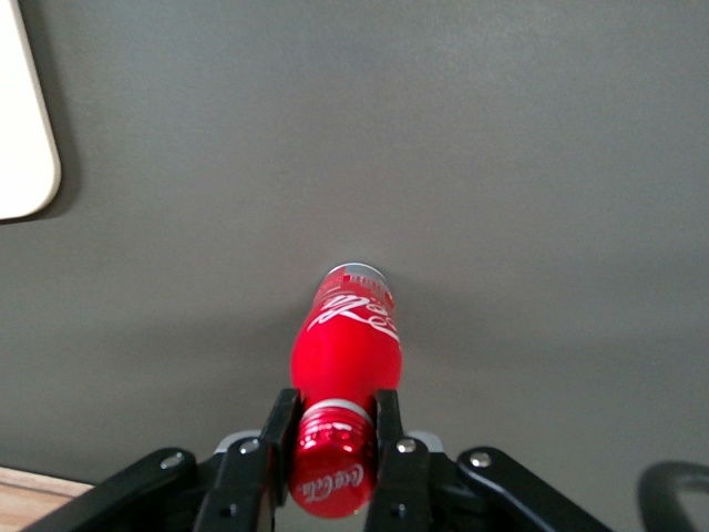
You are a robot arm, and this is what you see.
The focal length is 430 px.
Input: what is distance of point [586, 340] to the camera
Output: 31.1 centimetres from the camera.
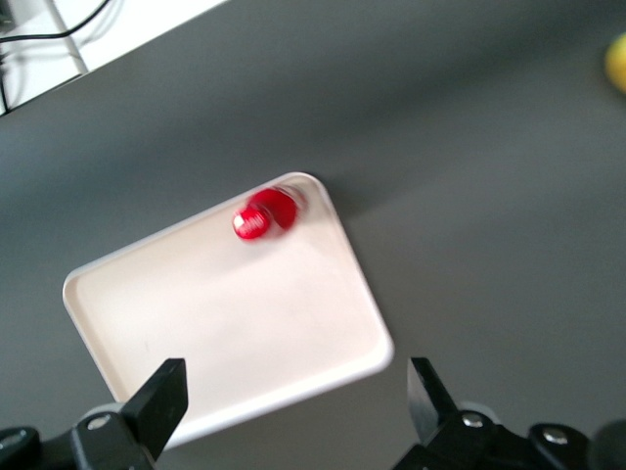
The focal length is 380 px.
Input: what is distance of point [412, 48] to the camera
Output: 43.9 centimetres from the camera.
